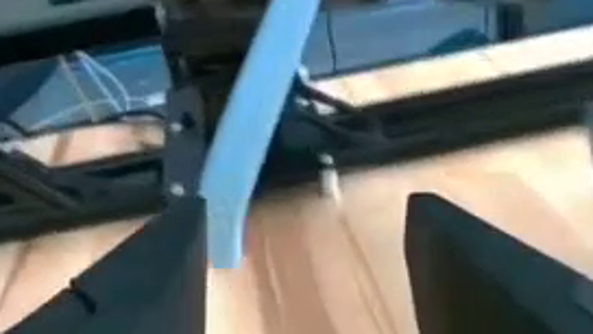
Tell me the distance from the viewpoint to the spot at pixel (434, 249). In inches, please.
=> 3.7 in.
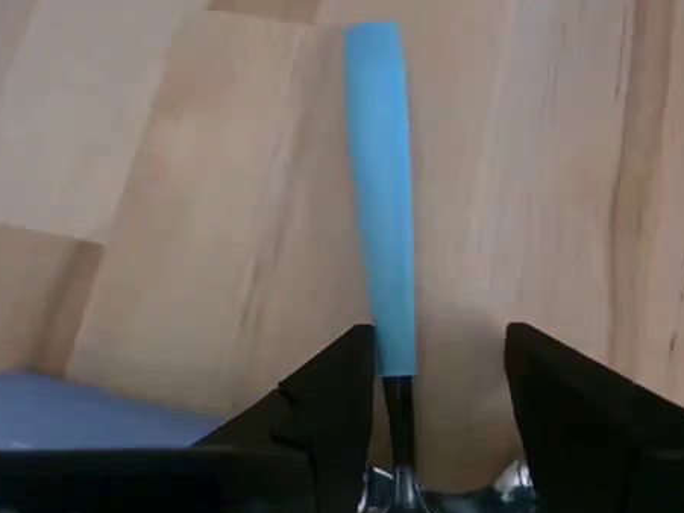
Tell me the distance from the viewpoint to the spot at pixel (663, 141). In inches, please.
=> 4.3 in.
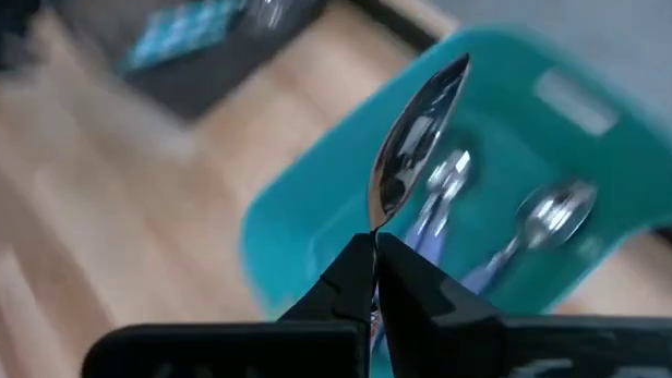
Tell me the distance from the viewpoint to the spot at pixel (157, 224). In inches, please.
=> 11.3 in.
